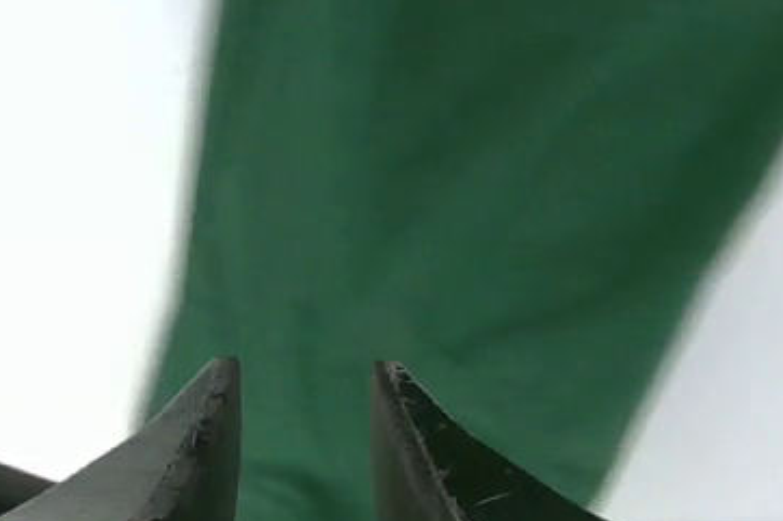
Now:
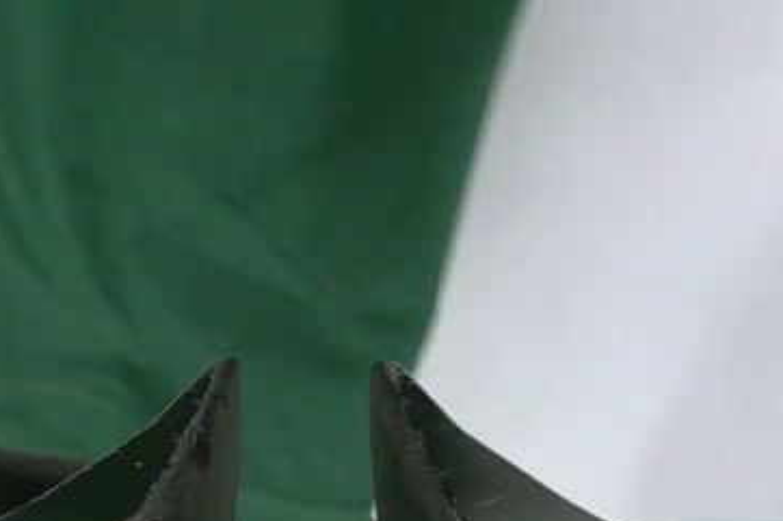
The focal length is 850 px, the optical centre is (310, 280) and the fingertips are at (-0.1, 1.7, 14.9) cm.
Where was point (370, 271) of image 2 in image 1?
[568, 426]
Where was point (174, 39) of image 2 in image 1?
[425, 208]
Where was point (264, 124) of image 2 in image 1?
[493, 289]
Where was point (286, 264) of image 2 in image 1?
[489, 410]
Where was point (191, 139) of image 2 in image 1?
[421, 293]
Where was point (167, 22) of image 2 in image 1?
[422, 193]
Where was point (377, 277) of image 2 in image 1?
[573, 432]
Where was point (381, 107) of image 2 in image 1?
[606, 286]
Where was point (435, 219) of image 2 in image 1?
[638, 387]
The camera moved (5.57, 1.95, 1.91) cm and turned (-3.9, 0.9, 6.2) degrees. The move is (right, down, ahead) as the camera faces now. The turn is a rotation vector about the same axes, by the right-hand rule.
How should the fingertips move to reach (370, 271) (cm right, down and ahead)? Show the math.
Same point in image 1: (568, 426)
Lens distortion: small
With the camera's turn undone = (568, 426) rotated by (3.9, -0.9, -6.2) degrees = (562, 339)
Disparity in x = 562 - 370 = 192 px
Pixels from centre = 562 - 310 = 252 px
Depth = (focal length × move right - pixels from centre × move ahead) / disparity = (850 × 5.57 - 252 × 1.91) / 192 = (4734.5 - 481.32) / 192 = 4253.18 / 192 = 22.2 cm
Right of the camera = (x - centre x) × depth / focal length = (370 - 310) × 22.2 / 850 = 1.6 cm
Down from the camera = (y - centre y) × depth / focal length = (271 - 280) × 22.2 / 850 = -0.2 cm
Offset = (right, down, depth) - fingertips = (1.6, -0.2, 22.2) - (-0.1, 1.7, 14.9) = (1.7, -1.9, 7.3) cm
Between the fingers? no
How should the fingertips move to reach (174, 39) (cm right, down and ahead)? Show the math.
Same point in image 1: (425, 208)
Lens distortion: small
With the camera's turn undone = (425, 208) rotated by (3.9, -0.9, -6.2) degrees = (401, 138)
Disparity in x = 401 - 174 = 227 px
Pixels from centre = 401 - 310 = 91 px
Depth = (focal length × move right - pixels from centre × move ahead) / disparity = (850 × 5.57 - 91 × 1.91) / 227 = (4734.5 - 173.81) / 227 = 4560.69 / 227 = 20.1 cm
Right of the camera = (x - centre x) × depth / focal length = (174 - 310) × 20.1 / 850 = -3.2 cm
Down from the camera = (y - centre y) × depth / focal length = (39 - 280) × 20.1 / 850 = -5.7 cm
Offset = (right, down, depth) - fingertips = (-3.2, -5.7, 20.1) - (-0.1, 1.7, 14.9) = (-3.1, -7.4, 5.2) cm
Between the fingers? no
